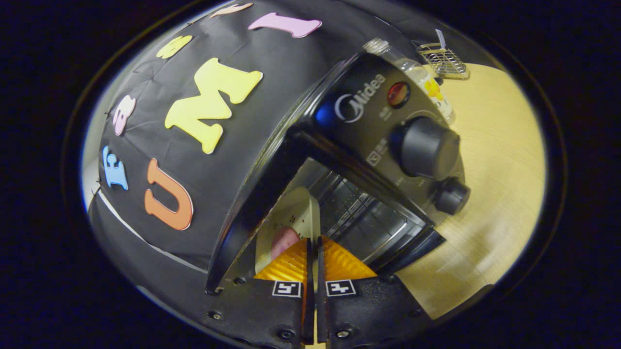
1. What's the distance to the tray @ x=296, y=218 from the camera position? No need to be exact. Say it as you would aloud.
Seventeen centimetres.
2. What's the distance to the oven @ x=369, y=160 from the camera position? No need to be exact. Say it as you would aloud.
Eight centimetres.
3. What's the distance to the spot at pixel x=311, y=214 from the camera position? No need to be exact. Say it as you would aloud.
Sixteen centimetres.
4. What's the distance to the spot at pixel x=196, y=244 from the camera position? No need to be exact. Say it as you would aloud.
Forty-nine centimetres.
